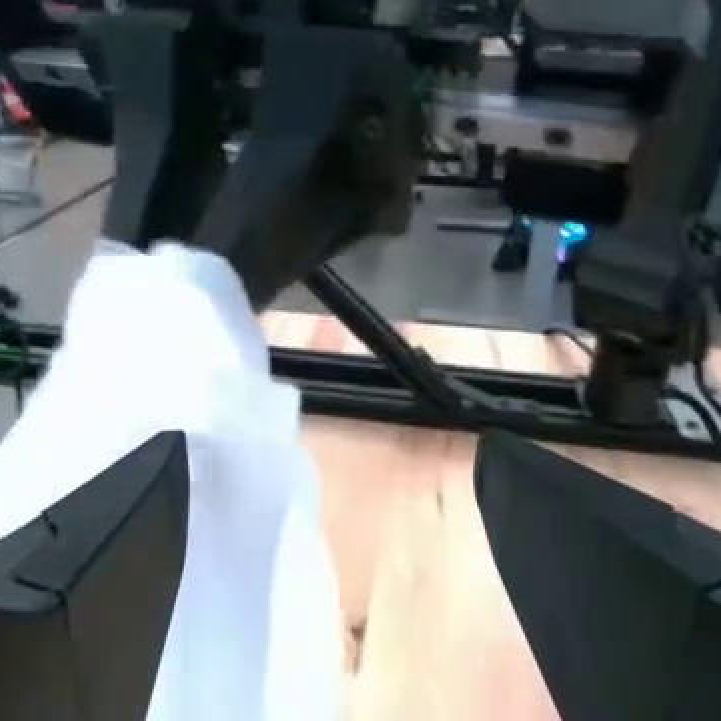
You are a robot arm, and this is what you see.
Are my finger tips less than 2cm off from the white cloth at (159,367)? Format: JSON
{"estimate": false}
